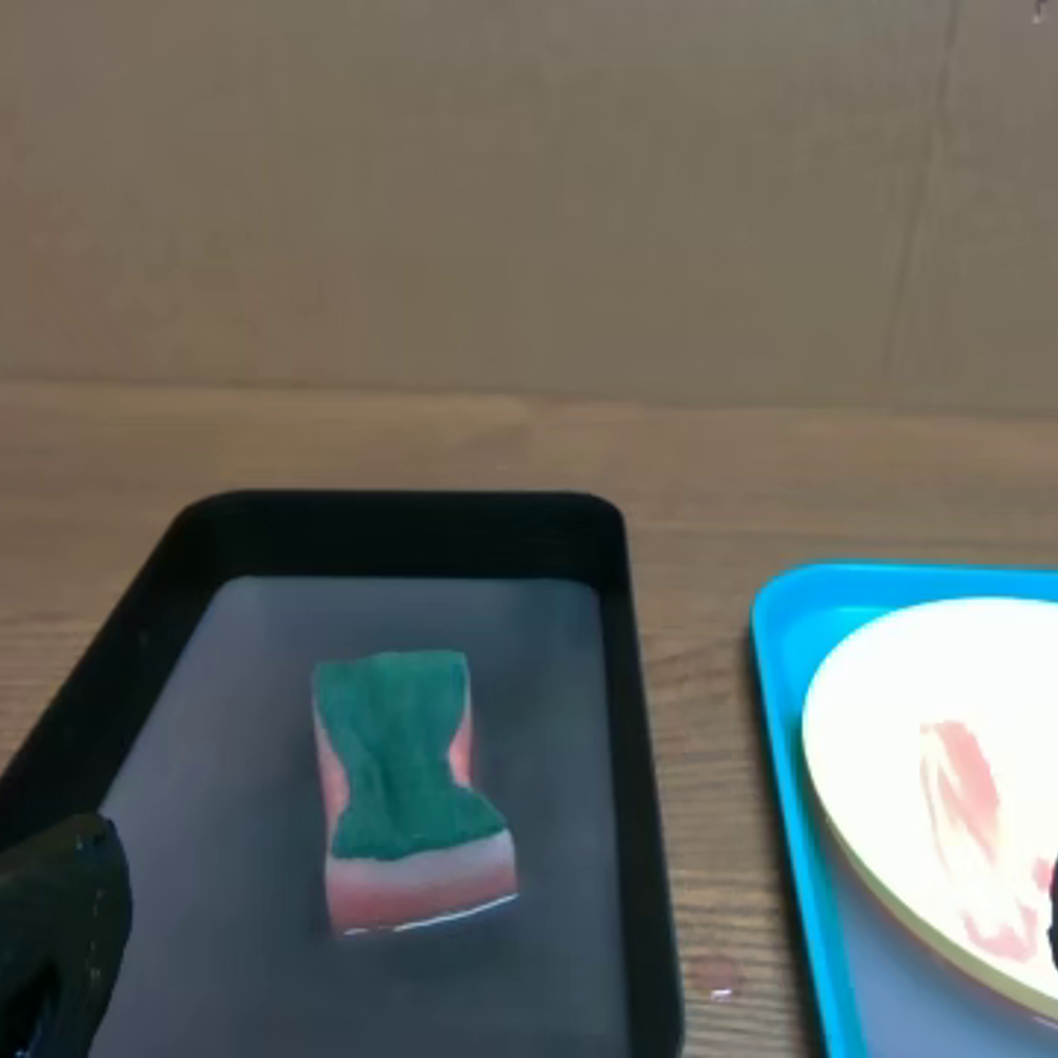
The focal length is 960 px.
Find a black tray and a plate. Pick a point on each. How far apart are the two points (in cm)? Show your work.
Black tray: at (424, 548), depth ≈ 42.3 cm
Plate: at (1018, 721), depth ≈ 34.9 cm
Difference across the image ≈ 23.9 cm
Depth difference = 42.3 − 34.9 = 7.4 cm
Total distance = √(difference across the image² + depth difference²) = √(23.9² + 7.4²) = 25.0 cm
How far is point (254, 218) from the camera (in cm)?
57.8
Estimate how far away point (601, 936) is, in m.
0.274
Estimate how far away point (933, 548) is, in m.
0.468
